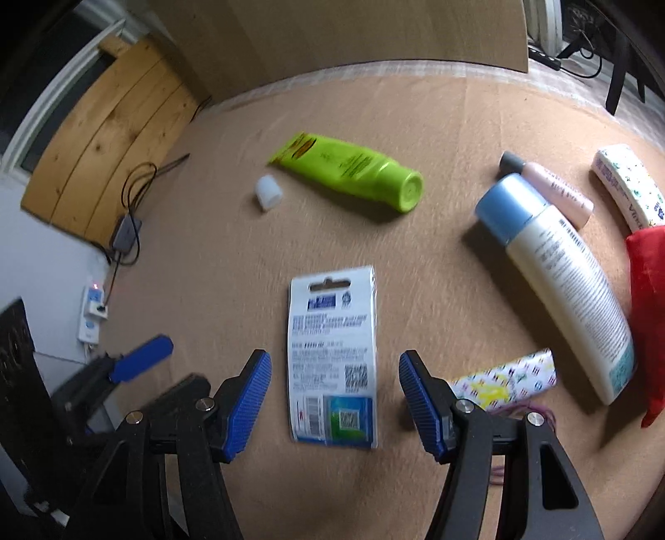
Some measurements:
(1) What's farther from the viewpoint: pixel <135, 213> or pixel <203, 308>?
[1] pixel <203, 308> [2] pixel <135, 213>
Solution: [2]
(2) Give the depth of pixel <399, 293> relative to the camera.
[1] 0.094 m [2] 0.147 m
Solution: [2]
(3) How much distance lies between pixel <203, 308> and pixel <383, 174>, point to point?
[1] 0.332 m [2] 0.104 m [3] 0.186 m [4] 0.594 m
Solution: [3]
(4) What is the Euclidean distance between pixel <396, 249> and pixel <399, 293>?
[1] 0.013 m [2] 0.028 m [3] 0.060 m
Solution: [2]
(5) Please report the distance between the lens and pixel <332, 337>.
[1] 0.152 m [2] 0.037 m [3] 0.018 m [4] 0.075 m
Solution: [1]
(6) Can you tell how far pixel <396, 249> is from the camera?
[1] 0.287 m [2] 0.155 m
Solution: [2]
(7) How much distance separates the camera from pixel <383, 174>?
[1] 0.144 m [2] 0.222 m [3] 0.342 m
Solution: [1]
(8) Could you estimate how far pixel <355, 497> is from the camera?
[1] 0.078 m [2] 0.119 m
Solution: [2]
